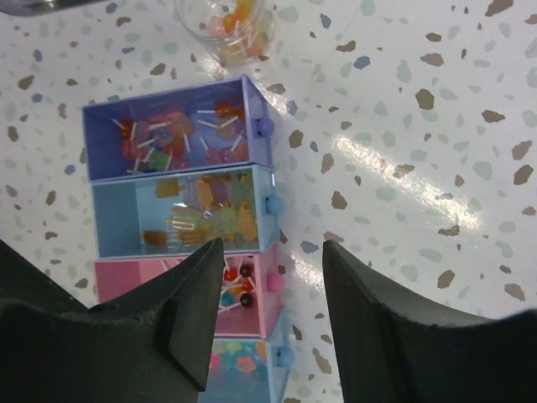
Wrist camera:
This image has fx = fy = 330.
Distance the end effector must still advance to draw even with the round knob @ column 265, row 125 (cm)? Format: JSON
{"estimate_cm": 17.2}
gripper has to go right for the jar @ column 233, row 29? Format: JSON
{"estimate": false}
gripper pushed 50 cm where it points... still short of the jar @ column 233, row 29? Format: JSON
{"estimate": false}
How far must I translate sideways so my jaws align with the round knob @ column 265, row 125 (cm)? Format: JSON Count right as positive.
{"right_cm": -0.8}
